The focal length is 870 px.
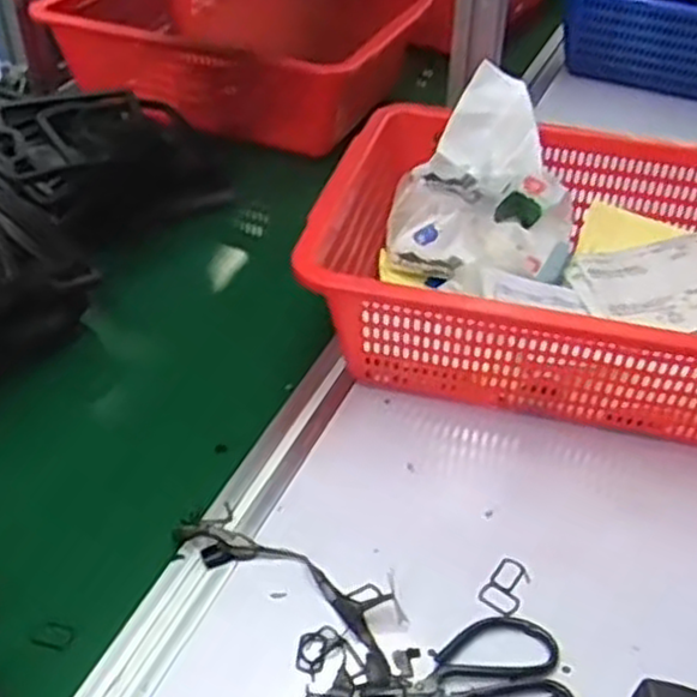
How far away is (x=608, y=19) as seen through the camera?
1.13 metres

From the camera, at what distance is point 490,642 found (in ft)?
1.63

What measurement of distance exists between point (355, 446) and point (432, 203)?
23.7 centimetres

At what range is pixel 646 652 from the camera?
1.633 feet

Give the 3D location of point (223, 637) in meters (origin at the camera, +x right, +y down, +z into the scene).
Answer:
(-0.073, 0.170, 0.502)

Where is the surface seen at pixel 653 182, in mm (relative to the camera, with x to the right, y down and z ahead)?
(270, -146, 781)

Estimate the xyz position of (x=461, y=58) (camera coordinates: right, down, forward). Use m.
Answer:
(0.107, -0.272, 0.852)

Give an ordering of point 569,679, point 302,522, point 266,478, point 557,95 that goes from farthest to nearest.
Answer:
point 557,95
point 266,478
point 302,522
point 569,679

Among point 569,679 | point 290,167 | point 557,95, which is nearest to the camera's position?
point 569,679

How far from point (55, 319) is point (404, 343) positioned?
0.883 feet

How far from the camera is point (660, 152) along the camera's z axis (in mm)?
768

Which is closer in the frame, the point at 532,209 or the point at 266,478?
the point at 266,478

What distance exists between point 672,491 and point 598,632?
0.15 meters

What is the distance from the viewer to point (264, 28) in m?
1.20

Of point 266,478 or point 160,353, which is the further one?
point 160,353

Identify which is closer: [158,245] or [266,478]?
[266,478]

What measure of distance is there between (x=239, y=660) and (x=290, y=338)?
2.154ft

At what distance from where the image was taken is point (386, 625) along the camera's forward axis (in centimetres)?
50.8

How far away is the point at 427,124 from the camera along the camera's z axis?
2.607 feet

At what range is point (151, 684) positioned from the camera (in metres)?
0.48

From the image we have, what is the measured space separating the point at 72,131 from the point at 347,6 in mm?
434

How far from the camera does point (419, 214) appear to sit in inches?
29.91

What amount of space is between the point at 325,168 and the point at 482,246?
0.31 metres
